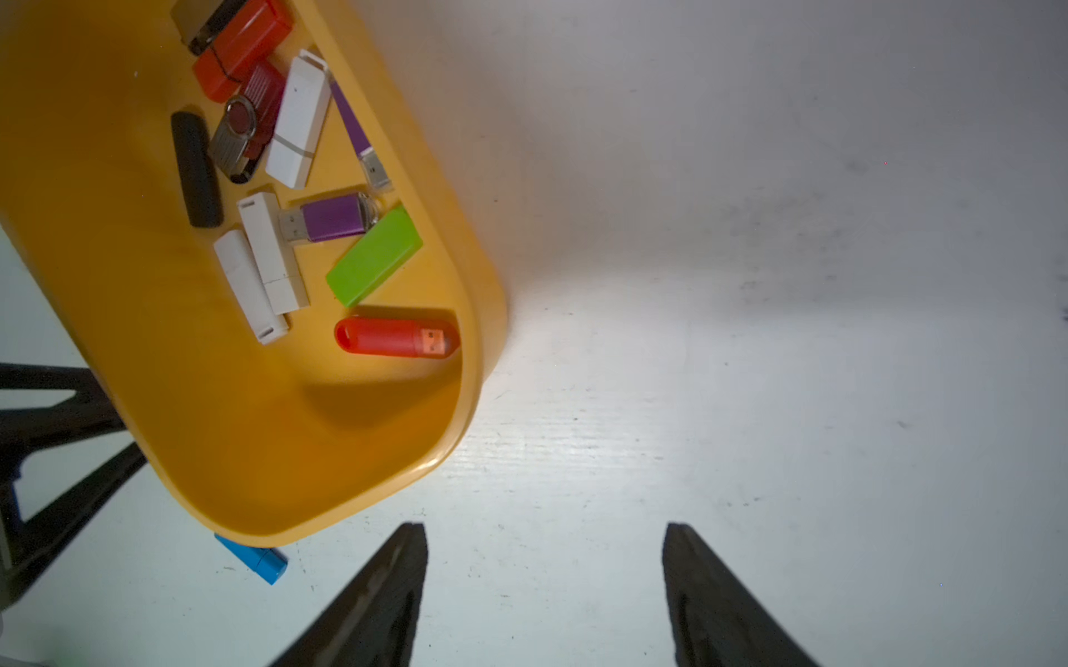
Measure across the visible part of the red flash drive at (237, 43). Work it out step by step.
Physical size ~ 2.0 cm
Endpoints: (223, 30), (257, 61)
Size in pixels = sqrt((257 - 223)**2 + (61 - 30)**2) = 46 px
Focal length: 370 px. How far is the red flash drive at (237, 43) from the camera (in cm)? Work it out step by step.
Depth = focal length * physical size / size in pixels = 370 * 2.0 / 46 = 16.1 cm
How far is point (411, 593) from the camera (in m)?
0.09
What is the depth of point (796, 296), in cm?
14.6
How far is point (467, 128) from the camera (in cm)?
16.1
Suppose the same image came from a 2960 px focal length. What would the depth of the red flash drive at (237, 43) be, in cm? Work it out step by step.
Depth = focal length * physical size / size in pixels = 2960 * 2.0 / 46 = 128.7 cm
